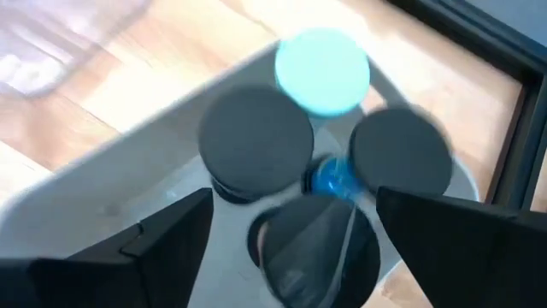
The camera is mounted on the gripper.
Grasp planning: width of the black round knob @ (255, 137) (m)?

0.046 m, roughly.

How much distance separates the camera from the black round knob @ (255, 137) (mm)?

Looks like 111 mm.

